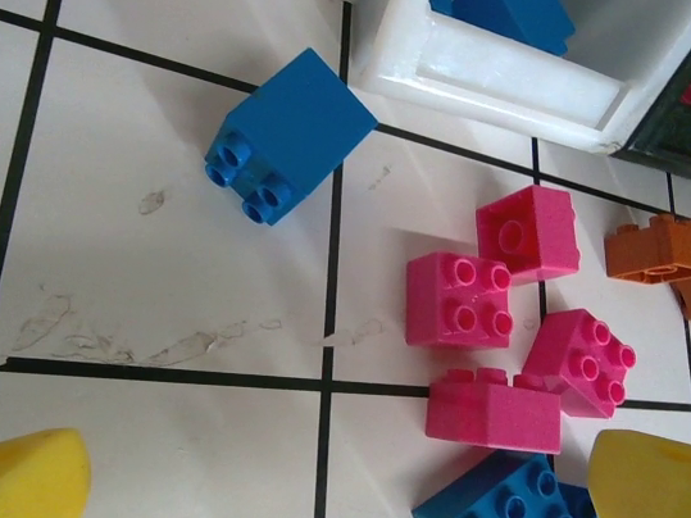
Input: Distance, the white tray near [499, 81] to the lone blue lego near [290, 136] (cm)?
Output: 8.4
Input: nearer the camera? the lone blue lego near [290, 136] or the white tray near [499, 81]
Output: lone blue lego
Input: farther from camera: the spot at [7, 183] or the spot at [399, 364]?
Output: spot at [399, 364]
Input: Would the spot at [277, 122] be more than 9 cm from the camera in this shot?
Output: Yes.
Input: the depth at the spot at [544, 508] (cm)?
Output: 17.3
